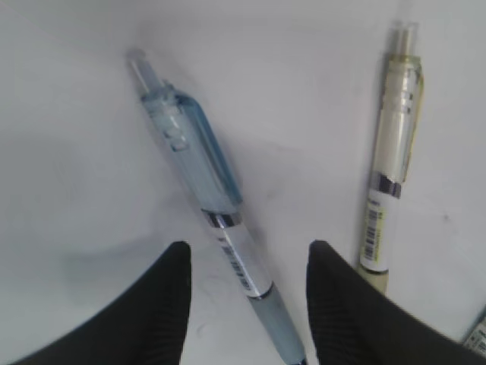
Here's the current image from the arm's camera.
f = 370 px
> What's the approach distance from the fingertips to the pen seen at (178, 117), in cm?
Along where the gripper points, the separation between its tips and the pen seen at (178, 117) is 1.4 centimetres.
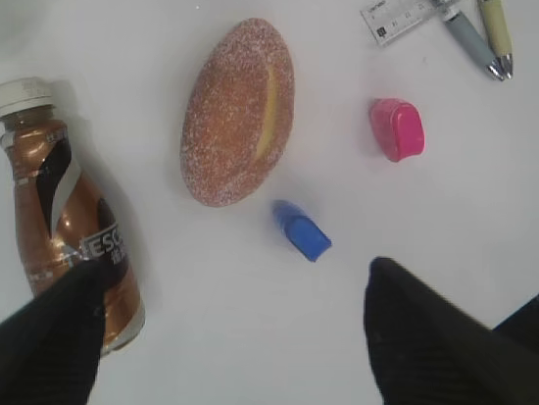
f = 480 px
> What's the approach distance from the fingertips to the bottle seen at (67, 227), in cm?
Along where the gripper points, the separation between its tips and the bottle seen at (67, 227) is 13.9 centimetres.
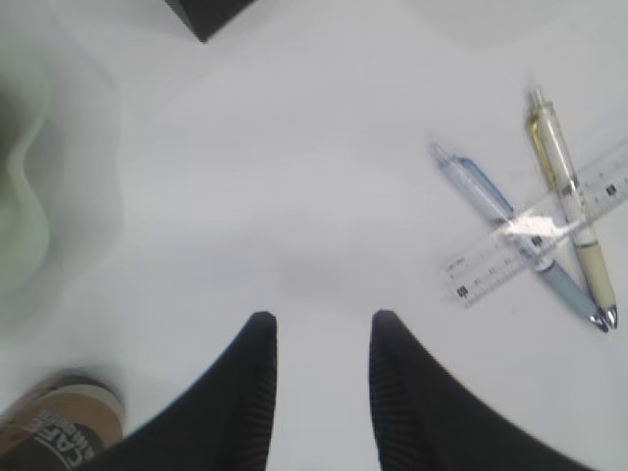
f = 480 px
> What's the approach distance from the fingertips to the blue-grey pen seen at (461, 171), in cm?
Along where the gripper points, the separation between its tips and the blue-grey pen seen at (461, 171) is 15.9 centimetres.
